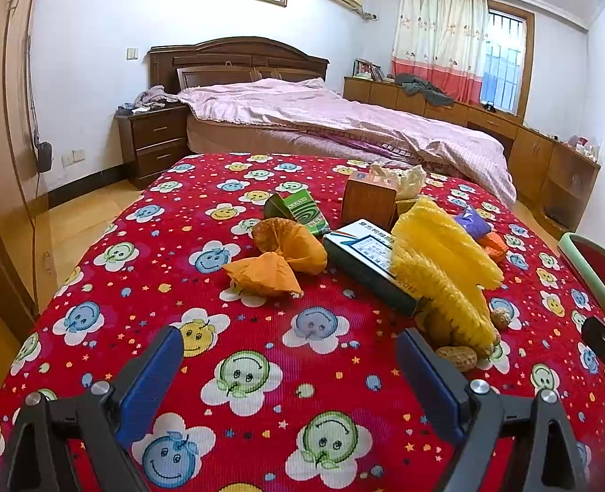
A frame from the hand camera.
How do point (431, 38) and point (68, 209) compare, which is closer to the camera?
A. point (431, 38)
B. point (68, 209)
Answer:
B
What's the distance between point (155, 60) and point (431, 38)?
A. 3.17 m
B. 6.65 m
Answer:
A
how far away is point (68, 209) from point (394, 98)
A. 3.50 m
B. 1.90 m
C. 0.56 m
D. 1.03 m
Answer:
A
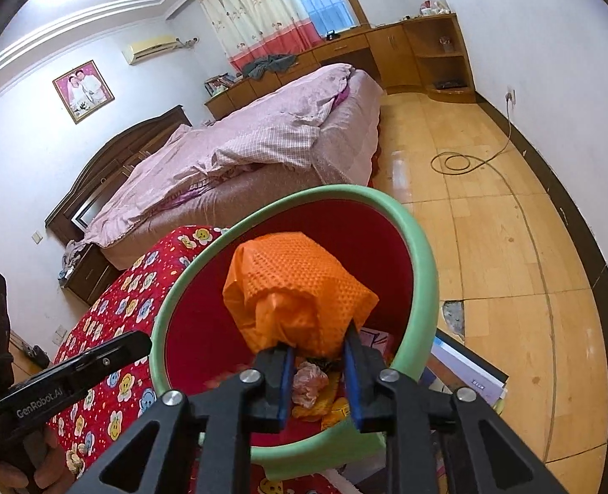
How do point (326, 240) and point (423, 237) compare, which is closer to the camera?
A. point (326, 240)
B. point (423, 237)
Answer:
B
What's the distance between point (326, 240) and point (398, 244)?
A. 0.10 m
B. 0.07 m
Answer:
A
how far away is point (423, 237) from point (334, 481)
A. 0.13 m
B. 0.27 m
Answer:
B
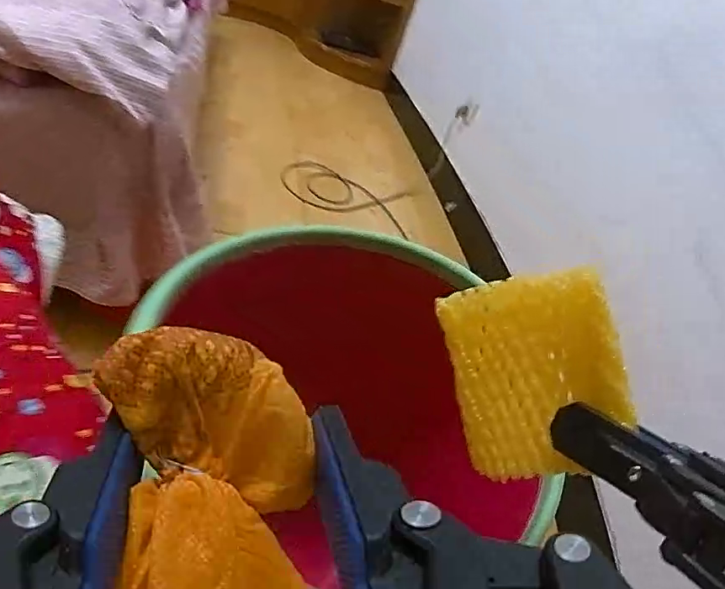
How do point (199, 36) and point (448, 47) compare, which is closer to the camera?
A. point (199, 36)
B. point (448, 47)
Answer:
A
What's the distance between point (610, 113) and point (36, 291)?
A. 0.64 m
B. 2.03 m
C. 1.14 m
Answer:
C
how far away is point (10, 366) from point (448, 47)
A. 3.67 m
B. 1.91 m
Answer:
B
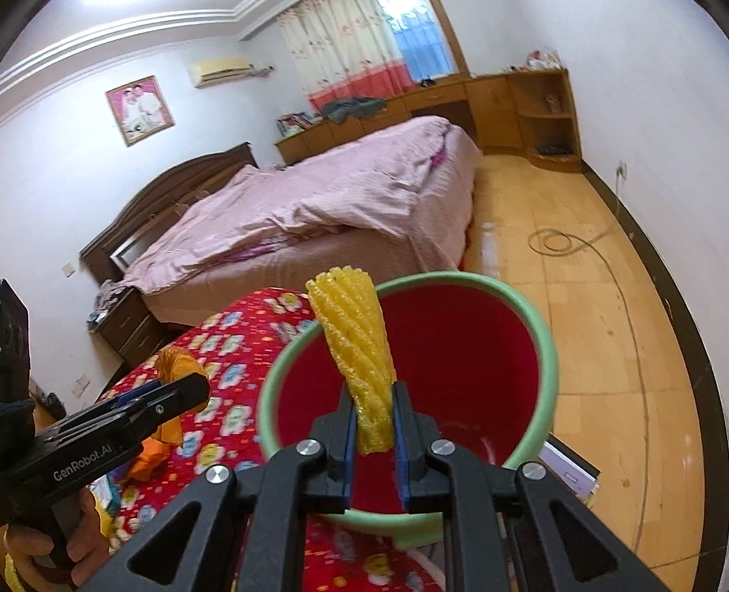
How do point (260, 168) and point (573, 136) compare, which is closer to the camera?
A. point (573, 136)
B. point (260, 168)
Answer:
A
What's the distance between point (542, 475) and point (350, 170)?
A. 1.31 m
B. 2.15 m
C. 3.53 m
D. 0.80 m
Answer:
A
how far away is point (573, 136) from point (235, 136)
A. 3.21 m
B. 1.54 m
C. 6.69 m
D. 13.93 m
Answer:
A
